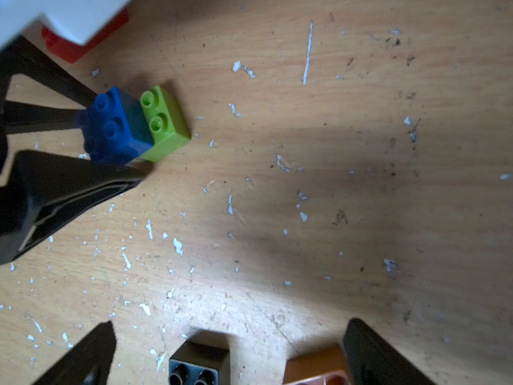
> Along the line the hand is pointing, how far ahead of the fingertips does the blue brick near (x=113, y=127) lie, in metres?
0.075 m ahead.
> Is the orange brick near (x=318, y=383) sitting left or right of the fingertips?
That's right.
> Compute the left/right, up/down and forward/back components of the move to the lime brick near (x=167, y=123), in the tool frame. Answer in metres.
The gripper should go 0.034 m left, 0.060 m up and 0.084 m forward.
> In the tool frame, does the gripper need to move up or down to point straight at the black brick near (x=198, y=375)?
Shift down.
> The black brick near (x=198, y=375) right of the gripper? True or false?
false
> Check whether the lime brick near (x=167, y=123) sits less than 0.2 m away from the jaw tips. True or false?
true
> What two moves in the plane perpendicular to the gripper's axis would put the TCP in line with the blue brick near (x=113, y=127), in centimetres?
The in-plane displacement from the gripper axis to the blue brick near (x=113, y=127) amounts to 6.3 cm left and 6.0 cm up.
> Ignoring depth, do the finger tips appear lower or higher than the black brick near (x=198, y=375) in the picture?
In the picture, the finger tips appear higher than the black brick near (x=198, y=375).
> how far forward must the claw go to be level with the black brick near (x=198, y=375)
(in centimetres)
Looks like 1.6 cm.
